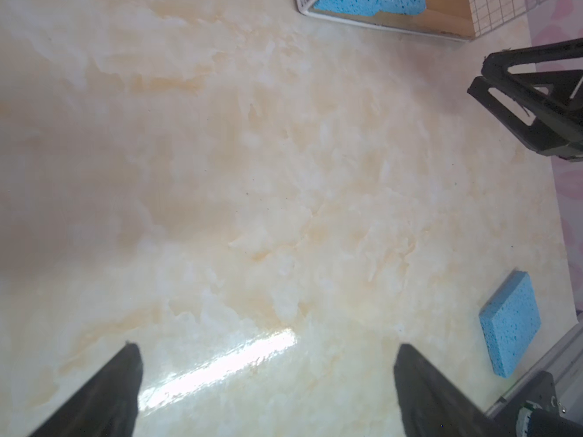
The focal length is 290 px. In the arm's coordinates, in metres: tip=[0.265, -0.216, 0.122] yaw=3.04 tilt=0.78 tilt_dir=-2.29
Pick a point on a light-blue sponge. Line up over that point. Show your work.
Light-blue sponge: pixel (511, 321)
Where the gripper would land: (176, 300)
Gap right in the picture ≈ 0.417 m
Gap up in the picture ≈ -0.064 m
Picture right, in the arm's axes = (cos(yaw), sin(yaw)) = (cos(3.04), sin(3.04)) = (-0.995, 0.101)
Picture up, in the arm's axes = (-sin(yaw), cos(yaw)) = (-0.101, -0.995)
Move = gap right * picture right + gap up * picture up = 0.417 * (-0.995, 0.101) + (-0.064) * (-0.101, -0.995) = (-0.408, 0.106) m
New position = tip + move = (0.265, -0.216) + (-0.408, 0.106) = (-0.143, -0.110) m
Distance to move = sqrt((-0.408)^2 + 0.106^2) = 0.422 m
Lined up to begin with (within 0.02 m)? 0.422 >= 0.02, so no
